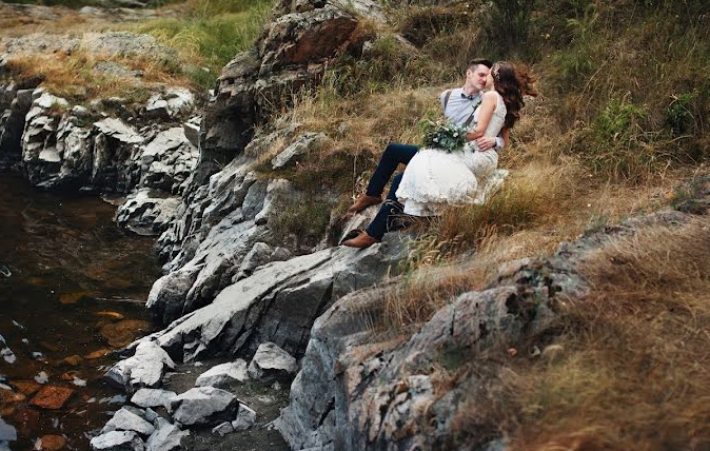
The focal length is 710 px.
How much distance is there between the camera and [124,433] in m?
6.63

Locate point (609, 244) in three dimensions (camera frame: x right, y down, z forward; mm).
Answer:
(1775, 137, 5026)

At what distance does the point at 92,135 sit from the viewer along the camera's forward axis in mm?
17065

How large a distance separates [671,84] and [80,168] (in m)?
12.8

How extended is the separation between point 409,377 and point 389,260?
114 inches

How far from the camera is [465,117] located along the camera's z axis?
806cm

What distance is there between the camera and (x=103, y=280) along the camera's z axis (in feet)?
36.0

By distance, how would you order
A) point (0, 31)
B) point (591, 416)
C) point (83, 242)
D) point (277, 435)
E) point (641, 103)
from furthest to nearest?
1. point (0, 31)
2. point (83, 242)
3. point (641, 103)
4. point (277, 435)
5. point (591, 416)

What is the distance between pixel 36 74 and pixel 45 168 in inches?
144

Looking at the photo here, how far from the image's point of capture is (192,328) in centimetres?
835

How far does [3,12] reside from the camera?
85.5ft

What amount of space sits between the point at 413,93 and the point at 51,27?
1767cm

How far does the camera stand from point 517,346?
4256mm

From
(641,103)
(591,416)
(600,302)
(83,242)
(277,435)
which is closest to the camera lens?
(591,416)

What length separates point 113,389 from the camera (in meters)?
7.71

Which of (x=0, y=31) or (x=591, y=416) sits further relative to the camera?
(x=0, y=31)

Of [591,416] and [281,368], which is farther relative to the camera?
[281,368]

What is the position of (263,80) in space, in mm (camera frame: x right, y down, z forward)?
(-1585, -2514, 12374)

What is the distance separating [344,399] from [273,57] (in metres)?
8.63

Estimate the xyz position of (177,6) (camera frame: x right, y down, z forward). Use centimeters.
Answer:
(-685, -843, 2744)

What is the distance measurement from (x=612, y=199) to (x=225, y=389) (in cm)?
441

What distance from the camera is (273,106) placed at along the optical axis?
12.1 meters

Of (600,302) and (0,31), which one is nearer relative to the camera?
(600,302)
